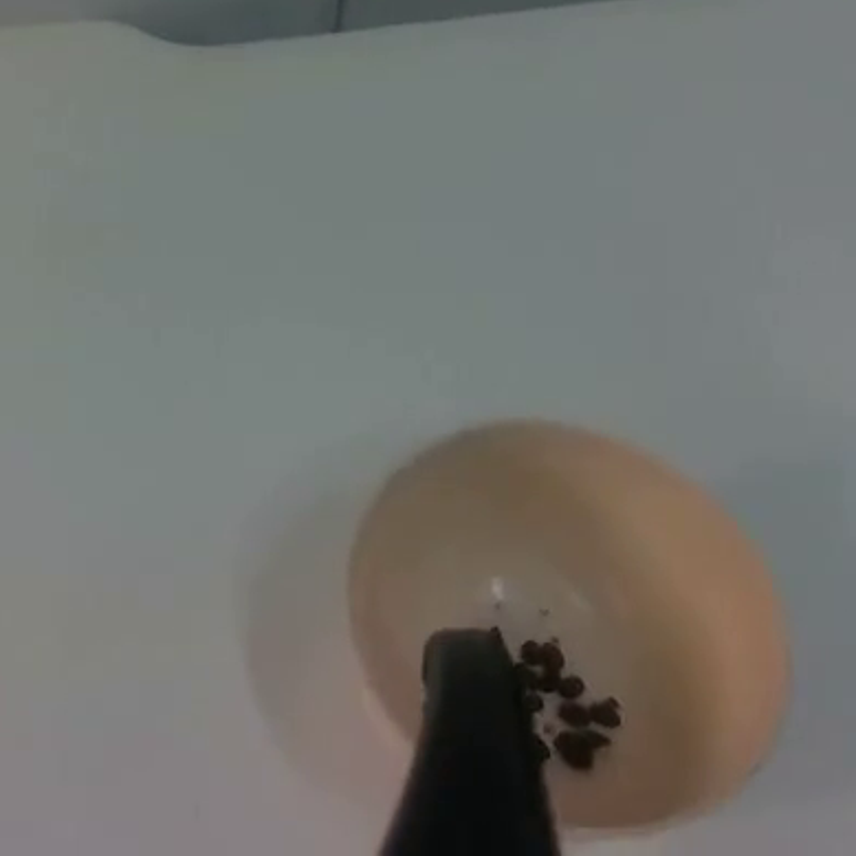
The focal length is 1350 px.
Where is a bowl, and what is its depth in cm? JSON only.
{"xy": [546, 531], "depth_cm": 50.8}
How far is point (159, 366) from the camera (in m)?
0.568
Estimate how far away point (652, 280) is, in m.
0.624
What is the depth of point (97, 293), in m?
0.588
